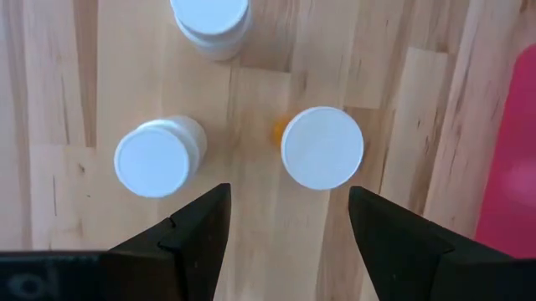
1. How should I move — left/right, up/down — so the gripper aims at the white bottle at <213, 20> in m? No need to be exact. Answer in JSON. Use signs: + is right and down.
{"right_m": -0.04, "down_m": -0.07}
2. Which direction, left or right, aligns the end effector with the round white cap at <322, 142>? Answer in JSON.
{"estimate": "right"}
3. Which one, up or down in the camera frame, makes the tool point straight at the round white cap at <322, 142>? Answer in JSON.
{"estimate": "up"}
